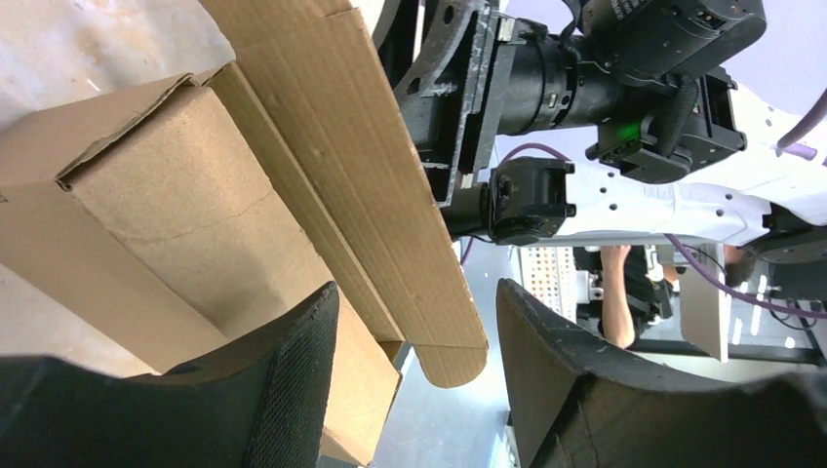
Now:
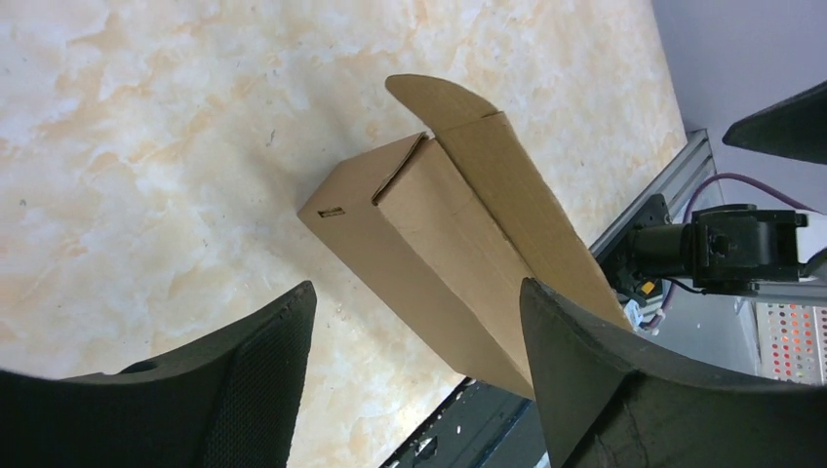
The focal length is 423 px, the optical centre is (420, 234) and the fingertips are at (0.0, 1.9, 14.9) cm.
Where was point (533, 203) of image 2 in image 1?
[381, 158]
